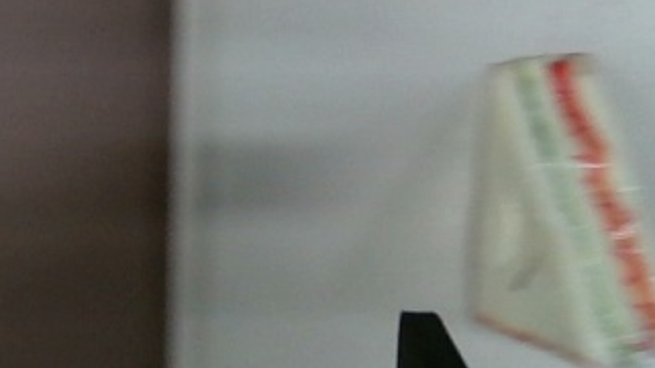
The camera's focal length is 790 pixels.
distance from camera to the tray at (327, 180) (inches):
15.7
the tray side-to-side offset from the fingertips (inches):
2.5 to the right
